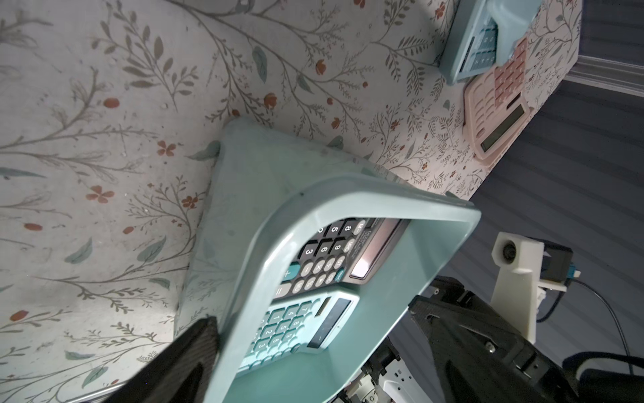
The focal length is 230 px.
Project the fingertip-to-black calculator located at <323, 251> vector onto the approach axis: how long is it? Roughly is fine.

~0.11 meters.

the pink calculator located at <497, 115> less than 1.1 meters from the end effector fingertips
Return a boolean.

True

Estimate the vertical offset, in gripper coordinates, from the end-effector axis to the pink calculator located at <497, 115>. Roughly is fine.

0.04 meters up.

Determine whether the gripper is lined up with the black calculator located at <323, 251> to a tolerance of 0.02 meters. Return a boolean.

False

